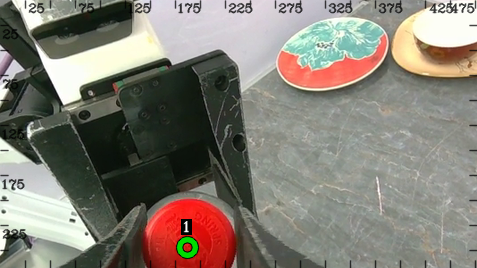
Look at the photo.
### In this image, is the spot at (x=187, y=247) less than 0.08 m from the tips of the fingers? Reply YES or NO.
YES

